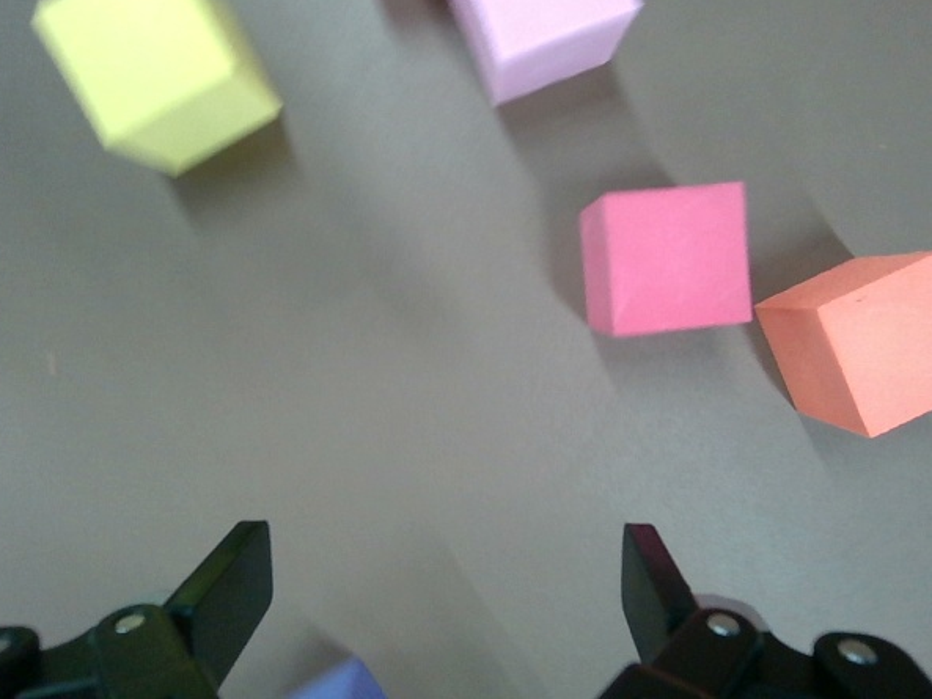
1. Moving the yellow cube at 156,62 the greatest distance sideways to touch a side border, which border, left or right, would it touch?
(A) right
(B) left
A
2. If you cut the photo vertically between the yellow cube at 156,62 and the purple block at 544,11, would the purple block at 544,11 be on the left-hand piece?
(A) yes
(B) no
B
